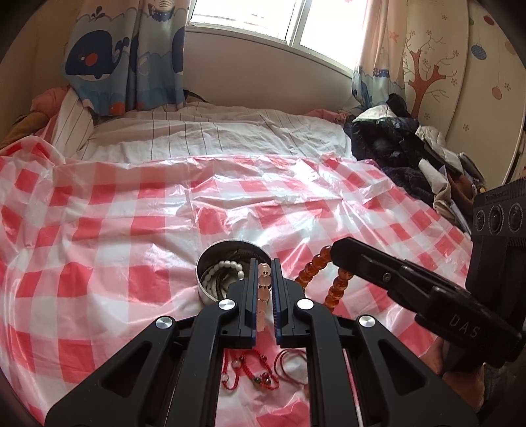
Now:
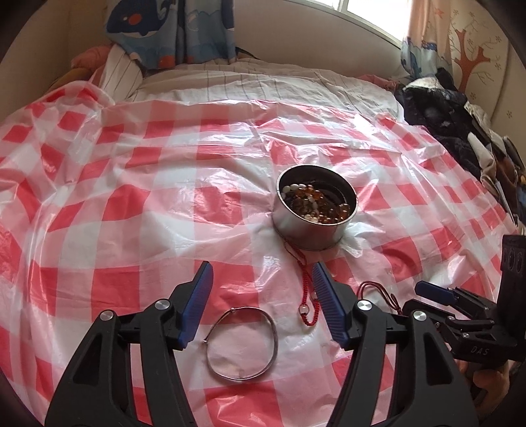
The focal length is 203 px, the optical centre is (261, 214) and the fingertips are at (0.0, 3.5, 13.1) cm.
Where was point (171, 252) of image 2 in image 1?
[110, 332]
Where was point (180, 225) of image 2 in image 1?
[117, 306]
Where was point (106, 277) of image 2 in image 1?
[68, 346]
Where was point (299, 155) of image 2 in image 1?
[228, 222]
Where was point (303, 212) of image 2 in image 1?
[222, 287]
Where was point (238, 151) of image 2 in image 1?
[168, 223]
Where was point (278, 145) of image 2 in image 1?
[208, 212]
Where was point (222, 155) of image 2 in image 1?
[153, 230]
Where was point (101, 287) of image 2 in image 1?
[66, 355]
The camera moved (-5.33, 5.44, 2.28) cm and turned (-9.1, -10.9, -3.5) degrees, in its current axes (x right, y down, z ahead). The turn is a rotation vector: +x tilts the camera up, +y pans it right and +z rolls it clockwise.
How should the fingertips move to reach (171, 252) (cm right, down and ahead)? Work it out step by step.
Match in image 1: (110, 332)
Lens distortion: too large to triangulate
Depth ≈ 16.0 cm
Right of the camera ≈ -7.7 cm
Down from the camera ≈ 3.2 cm
From the fingertips = (right, down, depth) - fingertips = (-7.7, 3.2, 16.0) - (0.0, 3.5, 13.1) = (-7.7, -0.3, 2.9) cm
Between the fingers? no
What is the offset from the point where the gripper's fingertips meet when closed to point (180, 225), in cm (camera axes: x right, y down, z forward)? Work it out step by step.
Match in image 1: (117, 306)
Lens distortion: too large to triangulate
Depth ≈ 18.9 cm
Right of the camera ≈ -8.0 cm
Down from the camera ≈ 1.1 cm
From the fingertips = (right, down, depth) - fingertips = (-8.0, 1.1, 18.9) - (0.0, 3.5, 13.1) = (-8.0, -2.4, 5.8) cm
Between the fingers? no
